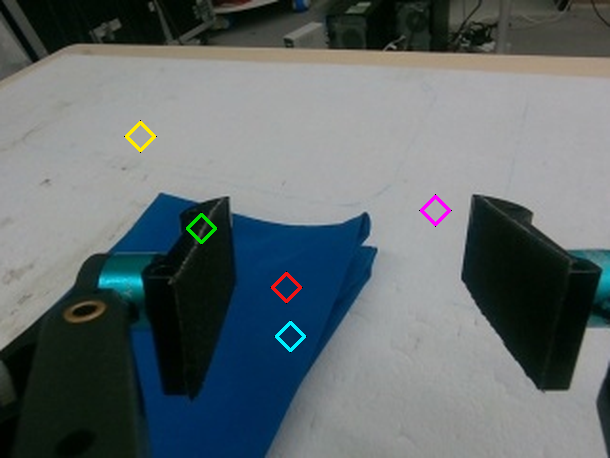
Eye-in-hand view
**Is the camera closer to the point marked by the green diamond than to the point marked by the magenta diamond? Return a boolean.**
True

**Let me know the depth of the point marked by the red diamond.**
22.3 centimetres

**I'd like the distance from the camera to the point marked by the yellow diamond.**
40.0 centimetres

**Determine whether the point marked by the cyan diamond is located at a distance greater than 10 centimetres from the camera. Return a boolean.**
True

